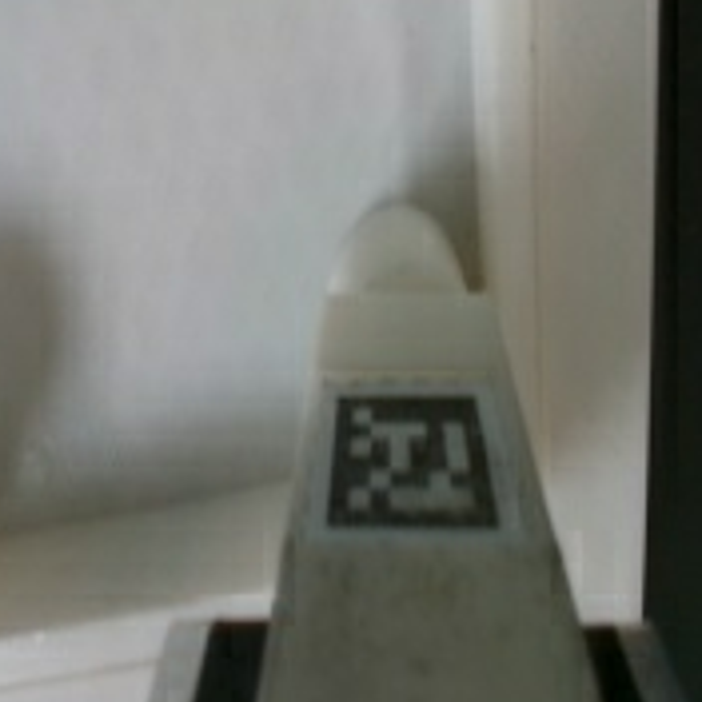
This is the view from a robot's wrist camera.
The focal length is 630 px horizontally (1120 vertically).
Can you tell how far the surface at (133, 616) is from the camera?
Somewhere near 13.1 cm.
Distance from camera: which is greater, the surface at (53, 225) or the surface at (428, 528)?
The farther one is the surface at (53, 225).
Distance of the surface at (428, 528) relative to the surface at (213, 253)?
It comes to 8.4 cm.
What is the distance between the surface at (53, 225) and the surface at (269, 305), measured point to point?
roughly 4.7 cm
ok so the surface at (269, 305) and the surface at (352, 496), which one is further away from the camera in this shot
The surface at (269, 305) is more distant.
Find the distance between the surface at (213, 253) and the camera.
Looks like 13.9 cm.
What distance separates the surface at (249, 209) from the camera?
Roughly 13.7 cm.
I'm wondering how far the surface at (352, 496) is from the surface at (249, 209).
My estimate is 7.4 cm.
